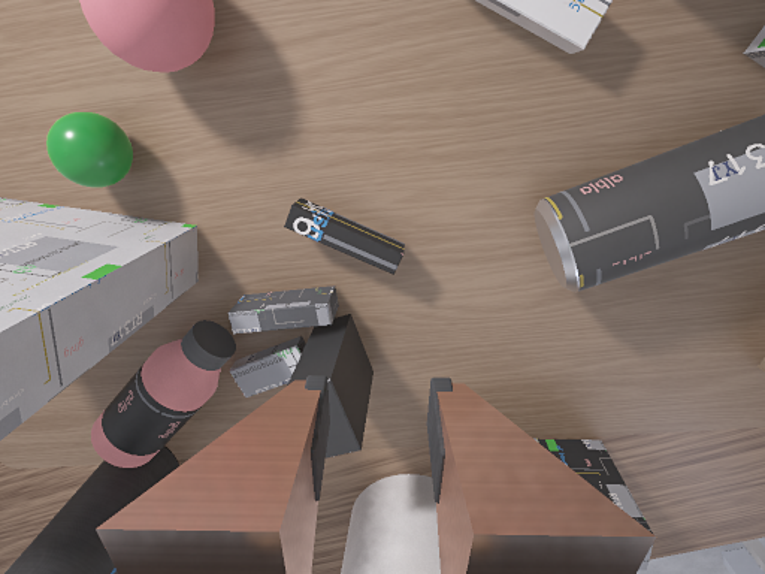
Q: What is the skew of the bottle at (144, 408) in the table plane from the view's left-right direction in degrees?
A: 47
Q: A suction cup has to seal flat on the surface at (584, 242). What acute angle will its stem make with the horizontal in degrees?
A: 75
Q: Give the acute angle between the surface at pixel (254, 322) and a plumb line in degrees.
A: 90
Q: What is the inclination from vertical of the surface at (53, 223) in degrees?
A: 0
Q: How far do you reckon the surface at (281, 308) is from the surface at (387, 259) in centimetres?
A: 7
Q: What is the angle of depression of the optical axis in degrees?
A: 68
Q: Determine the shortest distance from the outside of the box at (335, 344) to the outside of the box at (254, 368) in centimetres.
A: 1
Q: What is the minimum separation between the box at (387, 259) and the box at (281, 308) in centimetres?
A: 3
